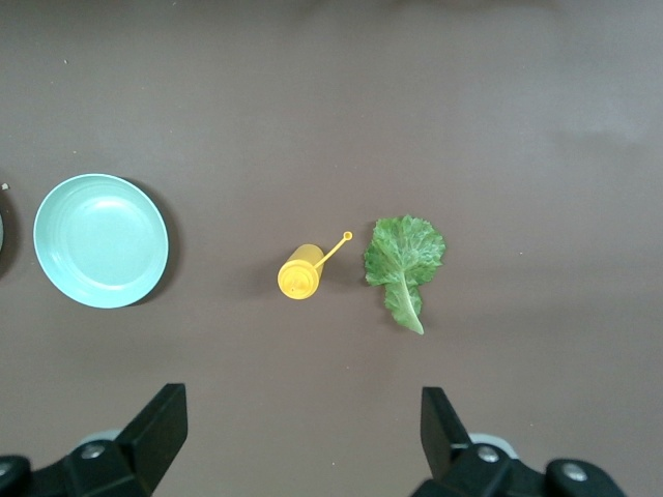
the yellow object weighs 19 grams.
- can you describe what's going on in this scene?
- a few items are spread out on a plain grey-brown surface, seen from above: a pale turquoise plate, a small yellow object with a thin stick-like part, and a green leaf. two black gripper arms poke in from the bottom, and nothing is being held.
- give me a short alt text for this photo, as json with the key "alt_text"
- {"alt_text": "a round light-coloured plate, a small yellow object and a leafy green laid out on a plain surface, with black gripper parts at the bottom edge"}
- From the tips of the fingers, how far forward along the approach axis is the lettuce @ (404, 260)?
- 41.6 cm.
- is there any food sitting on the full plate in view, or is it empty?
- it's empty
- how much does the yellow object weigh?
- 19 grams
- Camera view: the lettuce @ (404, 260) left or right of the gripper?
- Right.
